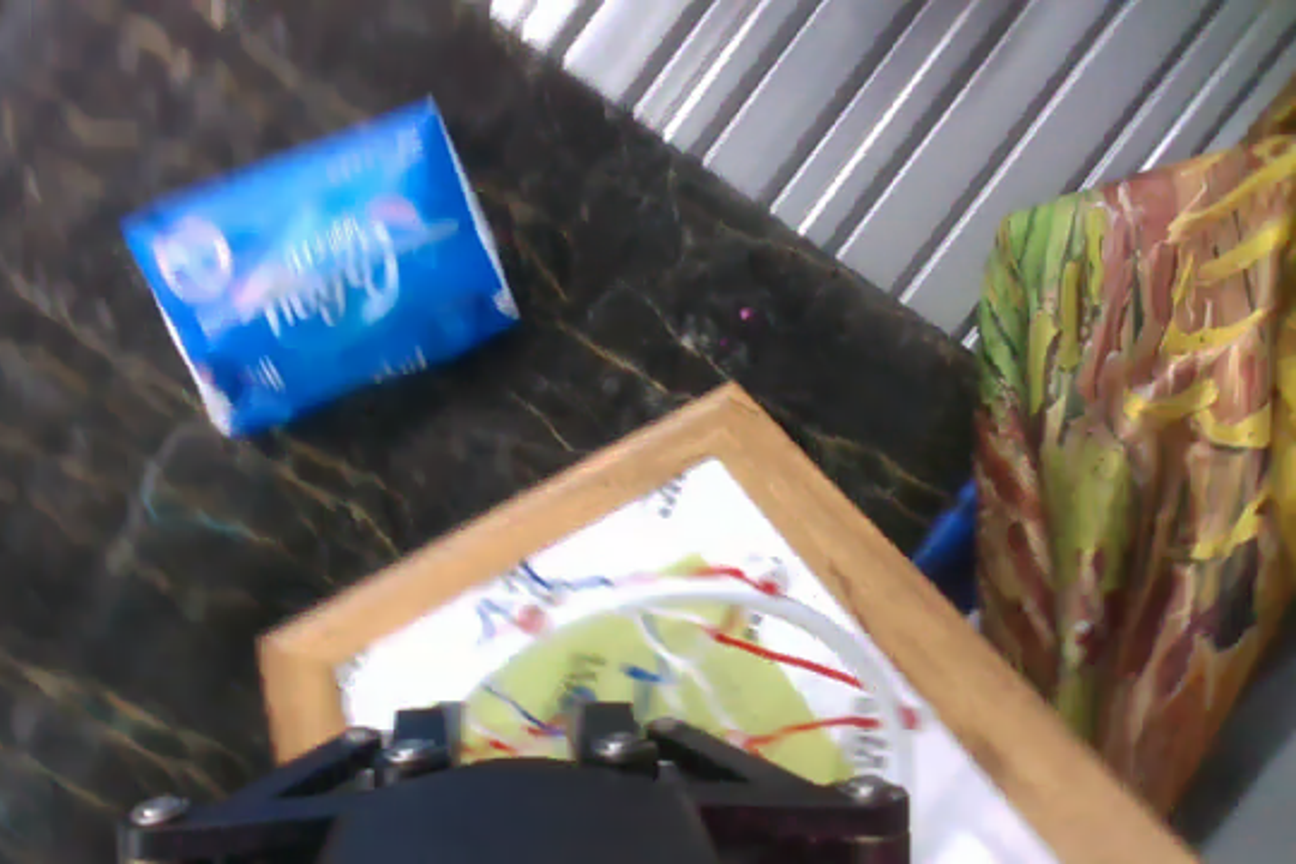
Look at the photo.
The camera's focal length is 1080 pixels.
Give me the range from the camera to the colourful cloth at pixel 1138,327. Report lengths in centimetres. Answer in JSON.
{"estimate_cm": 50.5}
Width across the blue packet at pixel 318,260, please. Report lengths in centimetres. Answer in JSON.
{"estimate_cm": 14.2}
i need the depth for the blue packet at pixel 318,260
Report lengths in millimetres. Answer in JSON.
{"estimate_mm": 459}
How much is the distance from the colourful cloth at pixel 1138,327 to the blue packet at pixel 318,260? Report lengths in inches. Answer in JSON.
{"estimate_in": 14.8}
